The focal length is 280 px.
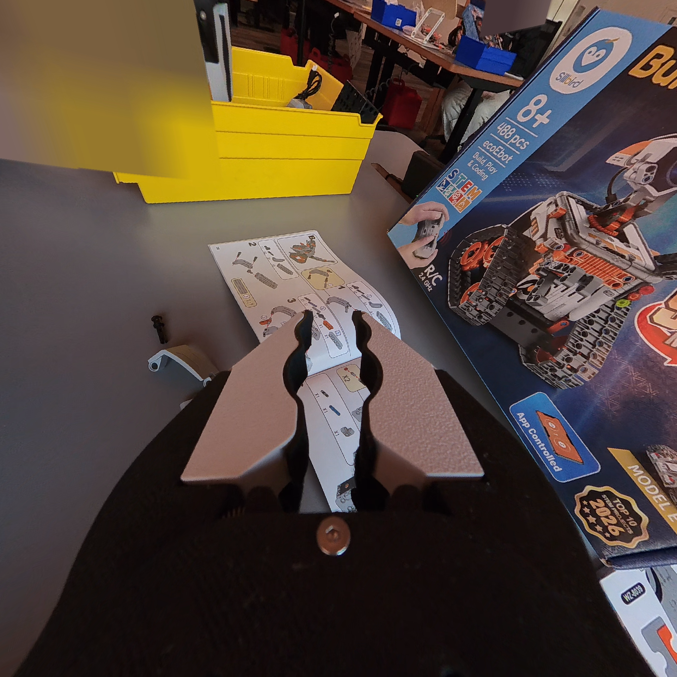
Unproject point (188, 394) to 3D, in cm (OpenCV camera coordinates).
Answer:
(-10.5, 3.9, 19.8)

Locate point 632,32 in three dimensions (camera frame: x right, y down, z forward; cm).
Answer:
(20.3, -21.1, 19.6)

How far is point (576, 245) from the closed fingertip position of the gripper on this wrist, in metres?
0.178

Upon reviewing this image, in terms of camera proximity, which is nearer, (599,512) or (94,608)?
(94,608)

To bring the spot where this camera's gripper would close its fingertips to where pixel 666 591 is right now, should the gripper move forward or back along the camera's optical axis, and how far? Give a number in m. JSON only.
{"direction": "forward", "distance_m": 0.028}

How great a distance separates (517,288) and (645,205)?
8.0cm

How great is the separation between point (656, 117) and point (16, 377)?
17.26 inches

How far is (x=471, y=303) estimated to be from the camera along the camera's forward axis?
9.50 inches

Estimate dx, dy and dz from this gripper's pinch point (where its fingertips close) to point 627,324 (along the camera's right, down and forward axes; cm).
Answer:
(17.5, 0.5, 1.8)

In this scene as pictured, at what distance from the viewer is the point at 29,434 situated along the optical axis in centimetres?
16.5

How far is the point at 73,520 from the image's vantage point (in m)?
0.147

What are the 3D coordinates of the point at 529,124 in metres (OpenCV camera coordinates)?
(0.157, -0.177, 0.235)

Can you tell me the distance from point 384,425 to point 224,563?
0.147ft

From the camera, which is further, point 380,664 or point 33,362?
point 33,362

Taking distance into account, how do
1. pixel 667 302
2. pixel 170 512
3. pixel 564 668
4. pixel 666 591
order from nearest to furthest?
pixel 564 668
pixel 170 512
pixel 667 302
pixel 666 591

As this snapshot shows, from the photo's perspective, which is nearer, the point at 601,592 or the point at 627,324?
the point at 601,592

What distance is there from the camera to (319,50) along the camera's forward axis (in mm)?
2879

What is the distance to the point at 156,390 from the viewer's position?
0.641 ft

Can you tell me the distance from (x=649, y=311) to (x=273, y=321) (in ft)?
0.798

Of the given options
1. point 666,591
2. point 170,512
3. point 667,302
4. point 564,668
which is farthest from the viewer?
point 666,591

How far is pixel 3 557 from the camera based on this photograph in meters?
0.134

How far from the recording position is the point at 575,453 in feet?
0.581

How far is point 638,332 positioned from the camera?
166mm

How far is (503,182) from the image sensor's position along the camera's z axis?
0.241 m

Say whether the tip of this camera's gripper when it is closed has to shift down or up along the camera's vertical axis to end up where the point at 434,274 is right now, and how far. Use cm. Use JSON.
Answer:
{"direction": "up", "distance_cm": 4.8}

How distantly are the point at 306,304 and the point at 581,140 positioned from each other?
238mm

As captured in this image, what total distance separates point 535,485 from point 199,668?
6.7cm
